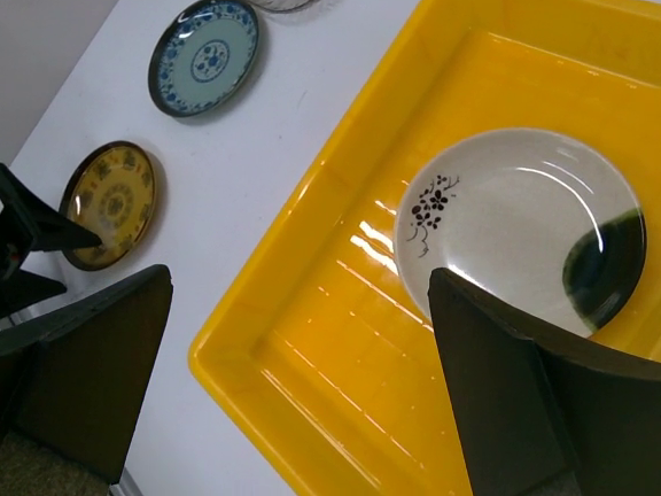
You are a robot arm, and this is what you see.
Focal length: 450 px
Q: Would moving the gripper ahead by 16 centimeters carry its fingertips past the dish at x=523, y=210? (Y/N)
A: Y.
Q: State which way the blue plate at x=204, y=54 must move sideways for it to be horizontally centred in the photo.
A: Right.
Q: Reply with right or left: which side of the blue plate at x=204, y=54 is the dish at x=523, y=210 on in the image?
A: Right.
Q: Relative to the photo, should the dish at x=523, y=210 be pushed down or up so it arrives at the blue plate at x=204, y=54?
A: Up.
Q: Measured from the camera, is the blue plate at x=204, y=54 farther or closer than the dish at x=523, y=210?
A: Farther.
